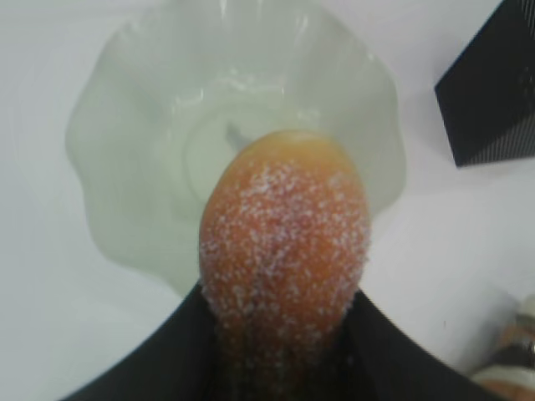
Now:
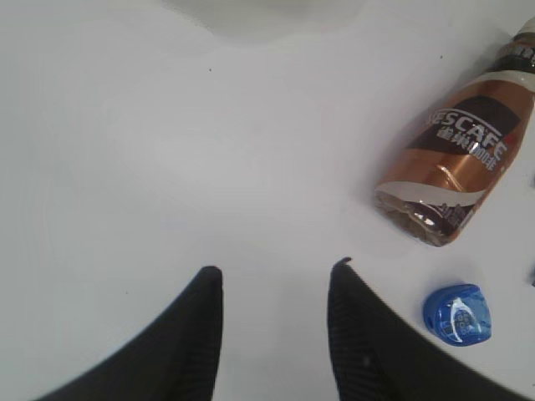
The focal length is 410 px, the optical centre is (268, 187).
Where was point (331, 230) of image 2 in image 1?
out of view
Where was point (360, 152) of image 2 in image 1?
out of view
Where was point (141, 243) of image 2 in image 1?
out of view
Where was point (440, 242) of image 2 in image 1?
out of view
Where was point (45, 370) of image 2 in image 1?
out of view
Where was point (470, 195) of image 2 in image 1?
out of view
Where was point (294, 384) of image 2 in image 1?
out of view
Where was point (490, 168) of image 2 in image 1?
out of view
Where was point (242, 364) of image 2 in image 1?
out of view
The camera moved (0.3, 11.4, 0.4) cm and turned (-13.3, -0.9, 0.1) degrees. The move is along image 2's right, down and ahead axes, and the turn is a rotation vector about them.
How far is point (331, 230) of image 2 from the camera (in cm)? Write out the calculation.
Same point in image 1: out of view, so can't triangulate
Estimated depth ≈ 28.9 cm
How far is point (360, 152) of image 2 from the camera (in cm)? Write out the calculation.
Same point in image 1: out of view, so can't triangulate
Estimated depth ≈ 29.4 cm
